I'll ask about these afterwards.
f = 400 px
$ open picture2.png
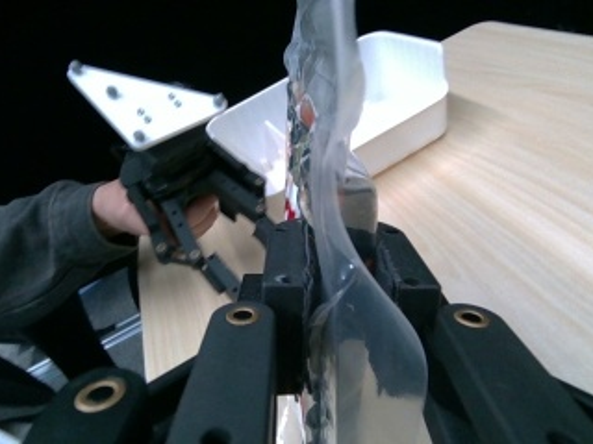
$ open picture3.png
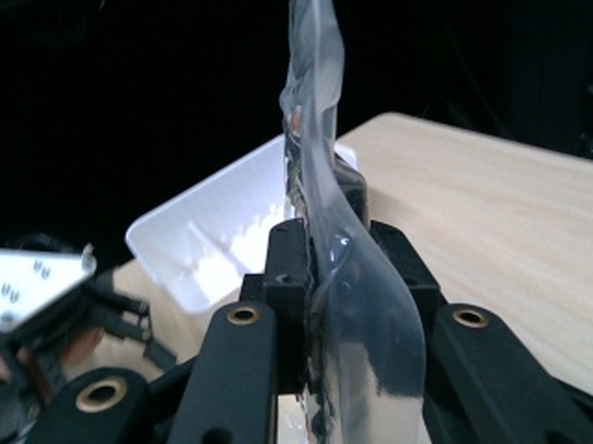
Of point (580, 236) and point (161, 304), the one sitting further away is point (161, 304).
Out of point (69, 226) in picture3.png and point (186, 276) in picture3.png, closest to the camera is point (186, 276) in picture3.png.
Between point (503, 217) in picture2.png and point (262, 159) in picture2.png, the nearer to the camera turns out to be point (503, 217) in picture2.png.
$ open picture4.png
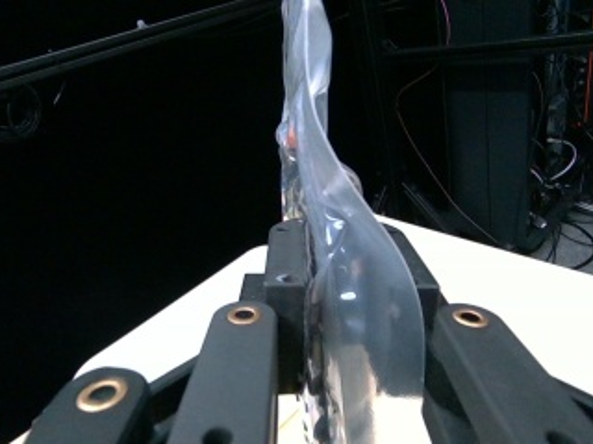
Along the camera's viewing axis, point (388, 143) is 1.429 m out.
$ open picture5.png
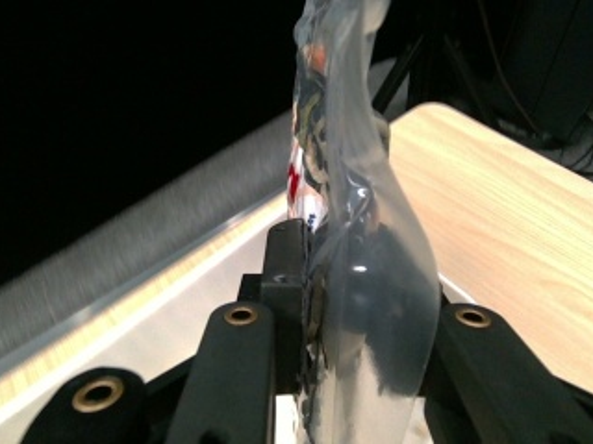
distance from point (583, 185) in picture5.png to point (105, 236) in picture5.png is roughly 0.966 m
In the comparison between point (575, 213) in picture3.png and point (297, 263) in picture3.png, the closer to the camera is point (297, 263) in picture3.png.
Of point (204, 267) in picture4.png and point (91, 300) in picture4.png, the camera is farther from point (204, 267) in picture4.png.
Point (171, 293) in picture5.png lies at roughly 0.228 m from the camera.
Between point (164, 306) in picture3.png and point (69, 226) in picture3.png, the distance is 0.704 m.
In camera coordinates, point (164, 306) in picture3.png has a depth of 0.466 m.
